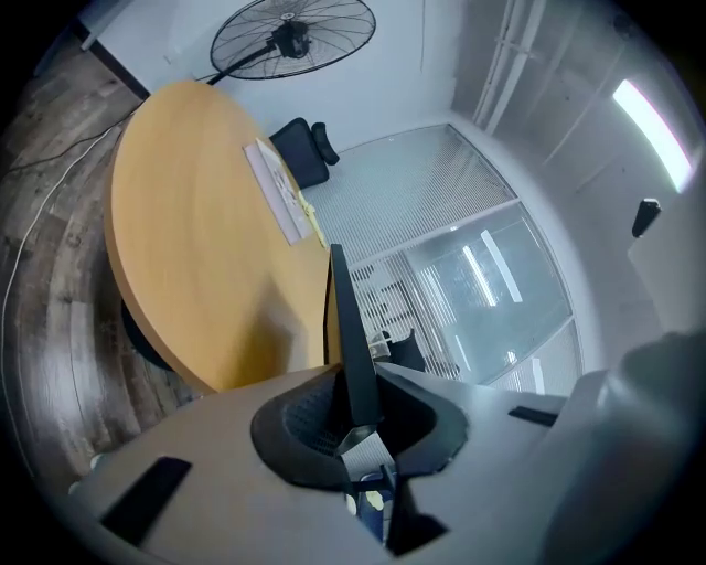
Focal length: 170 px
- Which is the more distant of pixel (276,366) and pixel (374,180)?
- Pixel (374,180).
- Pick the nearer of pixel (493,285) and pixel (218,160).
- Pixel (218,160).
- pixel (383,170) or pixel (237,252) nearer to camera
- Pixel (237,252).
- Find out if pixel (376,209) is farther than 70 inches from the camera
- Nope.
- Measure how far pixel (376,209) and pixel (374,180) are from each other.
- About 11.1 inches.
